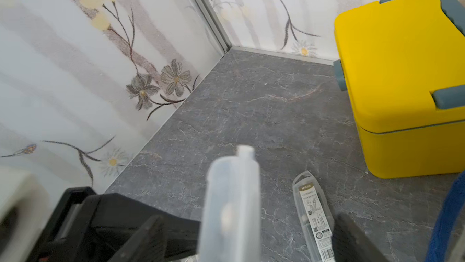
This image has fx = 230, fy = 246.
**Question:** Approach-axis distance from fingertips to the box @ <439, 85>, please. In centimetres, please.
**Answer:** about 16.6 centimetres

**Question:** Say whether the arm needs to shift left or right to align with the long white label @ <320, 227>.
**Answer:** right

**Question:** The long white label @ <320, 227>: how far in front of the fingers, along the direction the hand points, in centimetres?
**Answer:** about 15.8 centimetres

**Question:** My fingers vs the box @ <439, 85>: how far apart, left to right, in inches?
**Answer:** right by 8.1 inches

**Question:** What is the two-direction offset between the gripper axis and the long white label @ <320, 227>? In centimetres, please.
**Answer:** right by 10.8 centimetres and down by 21.3 centimetres

